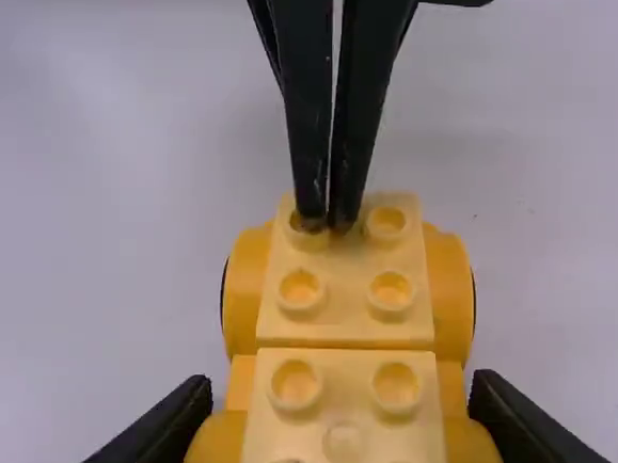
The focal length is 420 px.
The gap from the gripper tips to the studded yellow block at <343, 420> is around 1.1 in.
